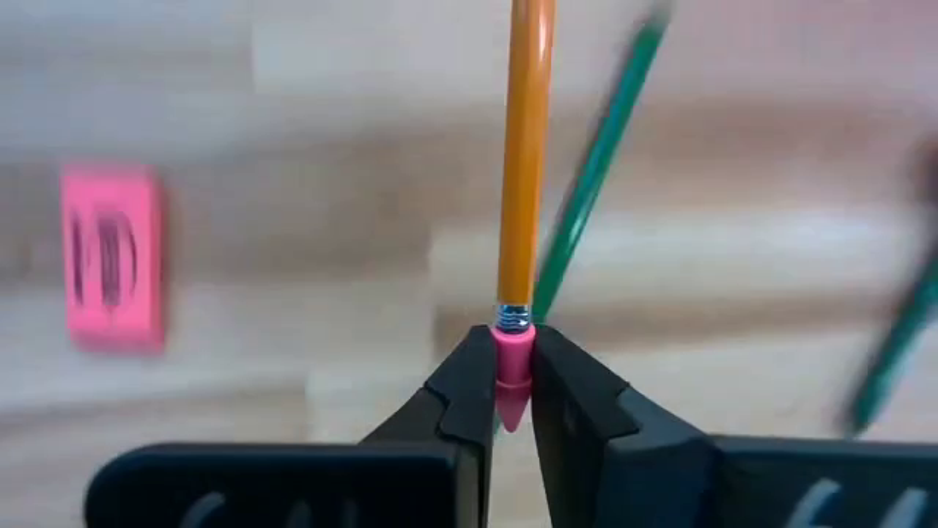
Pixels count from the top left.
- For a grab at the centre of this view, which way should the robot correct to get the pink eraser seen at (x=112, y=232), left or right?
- Left
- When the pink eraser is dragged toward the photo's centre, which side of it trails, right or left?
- Left
